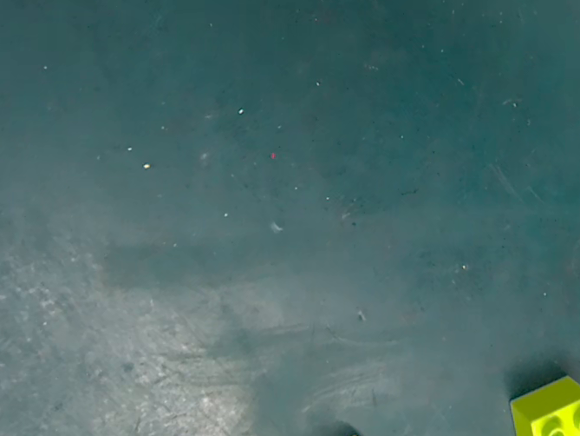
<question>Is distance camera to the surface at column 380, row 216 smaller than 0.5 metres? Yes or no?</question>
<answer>Yes.</answer>
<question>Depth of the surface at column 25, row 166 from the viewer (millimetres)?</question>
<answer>213 millimetres.</answer>
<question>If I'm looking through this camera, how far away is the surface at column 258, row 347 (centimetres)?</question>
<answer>23.3 centimetres.</answer>
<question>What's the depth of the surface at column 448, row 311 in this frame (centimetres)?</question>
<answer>24.1 centimetres.</answer>
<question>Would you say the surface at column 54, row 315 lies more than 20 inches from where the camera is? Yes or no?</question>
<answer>No.</answer>
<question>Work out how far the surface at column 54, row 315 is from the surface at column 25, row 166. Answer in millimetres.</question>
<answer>49 millimetres.</answer>
